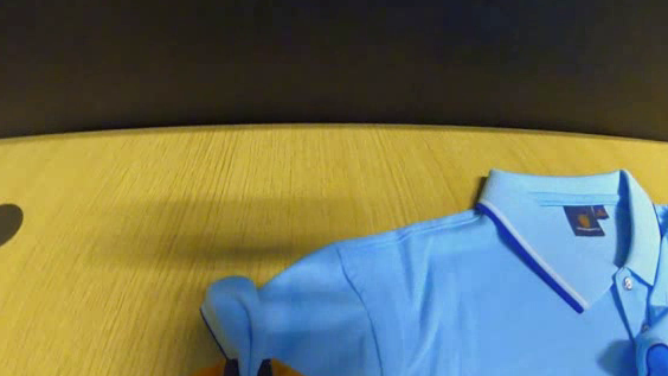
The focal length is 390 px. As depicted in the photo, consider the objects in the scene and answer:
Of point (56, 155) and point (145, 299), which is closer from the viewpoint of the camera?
point (145, 299)

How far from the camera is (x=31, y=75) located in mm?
191

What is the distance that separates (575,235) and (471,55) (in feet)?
0.495

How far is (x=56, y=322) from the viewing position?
14.0cm

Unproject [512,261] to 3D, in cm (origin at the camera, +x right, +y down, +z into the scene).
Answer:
(10.8, 4.7, 20.4)

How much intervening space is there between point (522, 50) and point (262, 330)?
0.818 feet

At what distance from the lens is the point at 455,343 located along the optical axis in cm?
16.1

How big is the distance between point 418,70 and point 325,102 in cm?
7.0

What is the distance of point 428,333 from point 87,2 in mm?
269

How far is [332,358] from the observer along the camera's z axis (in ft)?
0.494

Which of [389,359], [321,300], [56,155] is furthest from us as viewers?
[56,155]

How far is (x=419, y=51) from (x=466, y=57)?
34 millimetres

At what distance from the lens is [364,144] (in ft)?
0.878

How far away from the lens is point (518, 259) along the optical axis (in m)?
0.206

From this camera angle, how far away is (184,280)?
0.176 m

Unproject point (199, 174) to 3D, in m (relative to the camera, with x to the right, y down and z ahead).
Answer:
(-0.086, -0.010, 0.232)

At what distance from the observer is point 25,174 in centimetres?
21.4

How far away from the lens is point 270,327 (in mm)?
159

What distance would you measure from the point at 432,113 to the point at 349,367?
0.210m

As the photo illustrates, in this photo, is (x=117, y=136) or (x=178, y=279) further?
(x=117, y=136)

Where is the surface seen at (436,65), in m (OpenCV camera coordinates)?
(0.070, -0.089, 0.232)

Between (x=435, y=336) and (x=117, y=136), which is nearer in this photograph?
(x=435, y=336)

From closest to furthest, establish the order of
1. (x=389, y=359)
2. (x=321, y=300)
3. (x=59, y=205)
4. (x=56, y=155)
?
1. (x=389, y=359)
2. (x=321, y=300)
3. (x=59, y=205)
4. (x=56, y=155)
